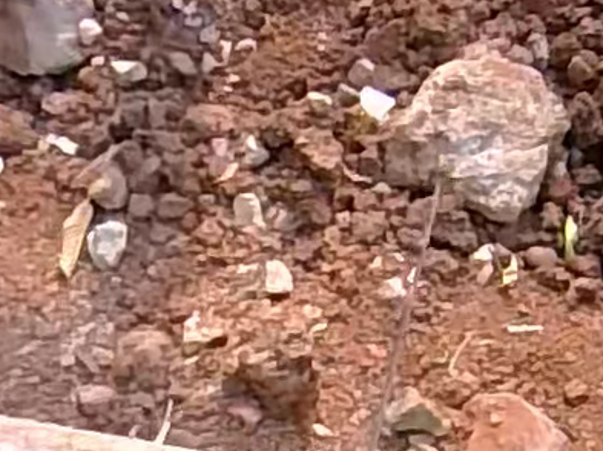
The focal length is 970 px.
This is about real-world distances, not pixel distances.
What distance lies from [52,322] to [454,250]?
0.273 metres

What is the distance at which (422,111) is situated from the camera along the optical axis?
705 millimetres

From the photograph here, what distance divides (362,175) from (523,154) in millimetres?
119

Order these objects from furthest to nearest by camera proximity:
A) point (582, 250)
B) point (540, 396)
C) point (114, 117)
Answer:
point (114, 117) → point (582, 250) → point (540, 396)

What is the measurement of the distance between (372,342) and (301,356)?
0.070 meters

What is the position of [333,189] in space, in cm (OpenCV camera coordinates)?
(2.4, -2.6, 70.1)

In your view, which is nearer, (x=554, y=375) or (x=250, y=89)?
(x=554, y=375)

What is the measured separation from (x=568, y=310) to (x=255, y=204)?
0.236m

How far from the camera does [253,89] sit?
2.628 feet

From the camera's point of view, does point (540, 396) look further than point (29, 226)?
No

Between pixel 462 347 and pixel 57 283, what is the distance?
0.277 m

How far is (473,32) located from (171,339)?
1.134 feet

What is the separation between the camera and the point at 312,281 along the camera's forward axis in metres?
0.667

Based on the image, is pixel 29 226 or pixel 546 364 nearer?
pixel 546 364

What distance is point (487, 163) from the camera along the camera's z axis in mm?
683

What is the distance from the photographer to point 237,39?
0.822 meters

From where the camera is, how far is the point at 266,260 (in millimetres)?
687

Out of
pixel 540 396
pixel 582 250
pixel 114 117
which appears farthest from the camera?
pixel 114 117

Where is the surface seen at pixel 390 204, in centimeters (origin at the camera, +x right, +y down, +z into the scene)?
(6.4, -1.5, 69.3)

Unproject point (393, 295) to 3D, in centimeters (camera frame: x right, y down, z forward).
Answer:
(6.2, 4.7, 65.1)

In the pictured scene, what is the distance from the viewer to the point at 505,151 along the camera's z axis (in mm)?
687

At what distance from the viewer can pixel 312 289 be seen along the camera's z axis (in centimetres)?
66.1

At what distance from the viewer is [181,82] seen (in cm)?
79.4
